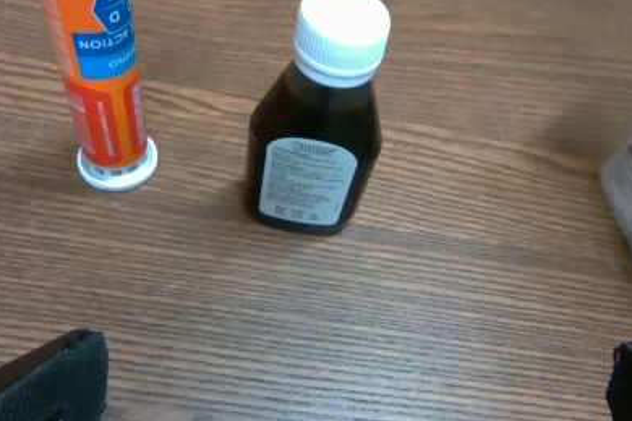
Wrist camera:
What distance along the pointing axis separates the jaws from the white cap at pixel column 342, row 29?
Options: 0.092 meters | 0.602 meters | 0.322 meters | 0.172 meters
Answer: 0.092 meters
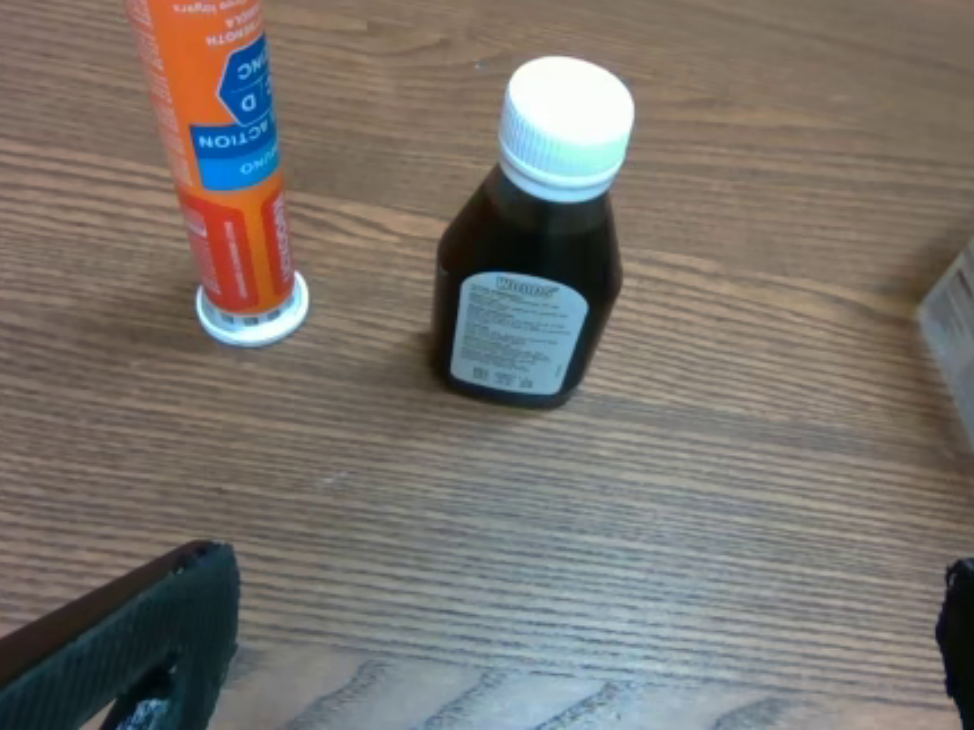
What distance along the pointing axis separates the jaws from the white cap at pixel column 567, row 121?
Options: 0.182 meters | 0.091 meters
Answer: 0.091 meters
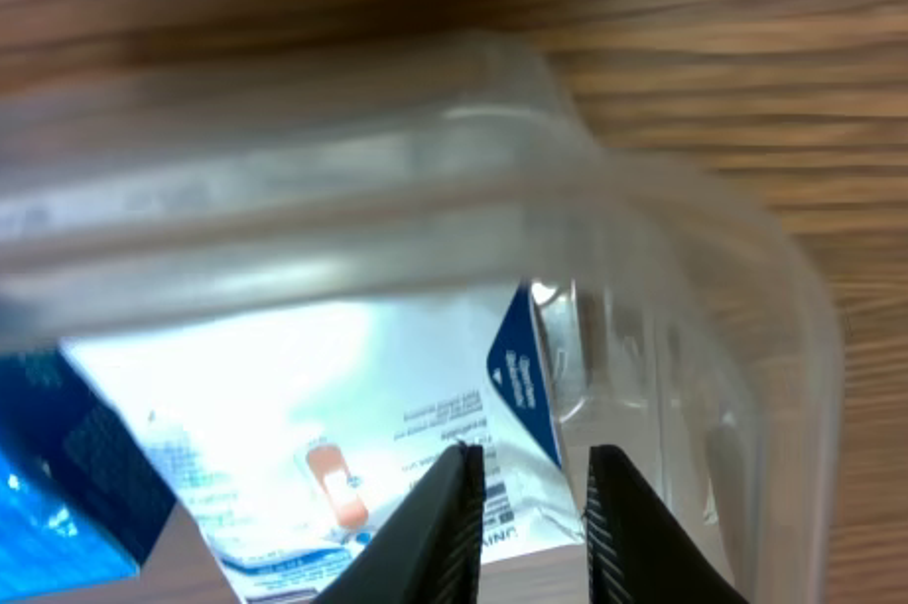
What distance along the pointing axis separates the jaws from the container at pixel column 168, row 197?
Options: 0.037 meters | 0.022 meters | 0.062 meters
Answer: 0.062 meters
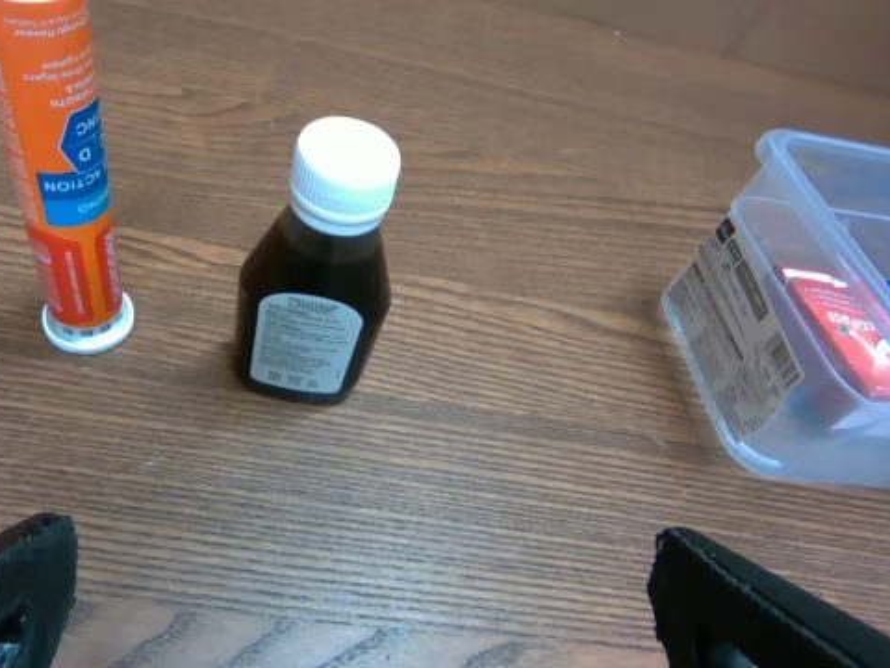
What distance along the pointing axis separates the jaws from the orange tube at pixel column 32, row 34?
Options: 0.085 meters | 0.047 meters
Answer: 0.085 meters
